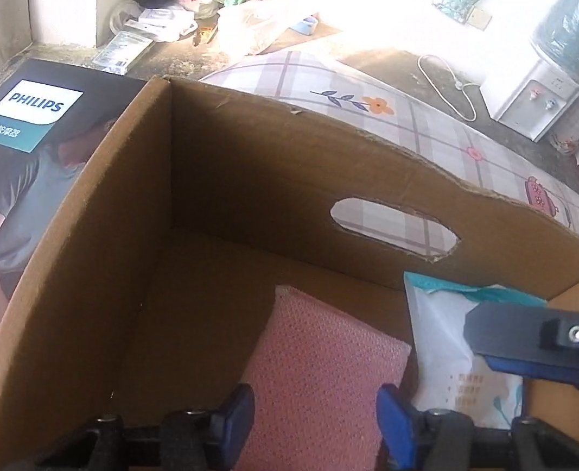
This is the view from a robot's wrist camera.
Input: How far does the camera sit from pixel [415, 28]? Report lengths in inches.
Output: 59.0
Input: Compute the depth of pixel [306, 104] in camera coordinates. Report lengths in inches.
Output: 15.4
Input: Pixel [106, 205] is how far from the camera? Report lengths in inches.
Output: 5.6
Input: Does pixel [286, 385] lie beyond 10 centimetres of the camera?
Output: yes
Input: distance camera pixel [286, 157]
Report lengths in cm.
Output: 20.8
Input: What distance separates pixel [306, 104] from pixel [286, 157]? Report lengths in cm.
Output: 20.7
